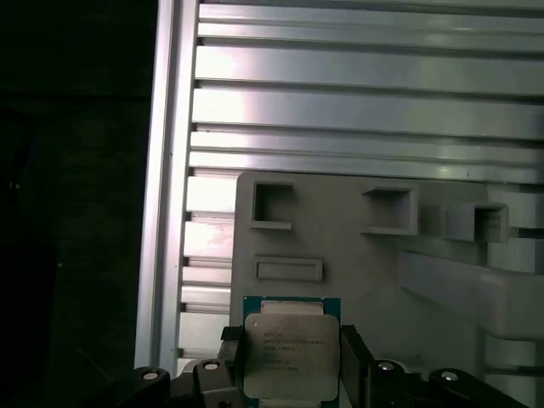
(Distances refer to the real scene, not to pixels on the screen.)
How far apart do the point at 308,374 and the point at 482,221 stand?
0.204 meters

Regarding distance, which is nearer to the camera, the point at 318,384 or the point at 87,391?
the point at 318,384

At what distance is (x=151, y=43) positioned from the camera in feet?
3.769

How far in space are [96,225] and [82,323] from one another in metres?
0.327

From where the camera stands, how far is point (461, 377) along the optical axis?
0.105 meters

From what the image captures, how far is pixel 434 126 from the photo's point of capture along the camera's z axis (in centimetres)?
29.8

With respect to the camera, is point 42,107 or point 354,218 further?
point 42,107

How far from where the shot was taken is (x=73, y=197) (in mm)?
1139

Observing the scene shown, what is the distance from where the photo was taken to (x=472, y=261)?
288 millimetres

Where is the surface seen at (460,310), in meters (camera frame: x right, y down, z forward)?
(0.108, 0.059, 0.190)

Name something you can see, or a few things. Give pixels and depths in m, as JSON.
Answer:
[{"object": "slatted metal table", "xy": [341, 102], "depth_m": 0.301}, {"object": "grey fixture block", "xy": [382, 255], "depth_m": 0.287}, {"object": "cpu", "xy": [284, 339], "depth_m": 0.150}]

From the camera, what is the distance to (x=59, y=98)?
1.131m

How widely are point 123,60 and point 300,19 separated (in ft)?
3.454

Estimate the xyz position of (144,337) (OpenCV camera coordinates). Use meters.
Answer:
(-0.110, 0.114, 0.293)

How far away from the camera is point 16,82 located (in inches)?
45.56

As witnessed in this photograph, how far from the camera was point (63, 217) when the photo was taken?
44.70 inches

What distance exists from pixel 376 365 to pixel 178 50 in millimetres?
301
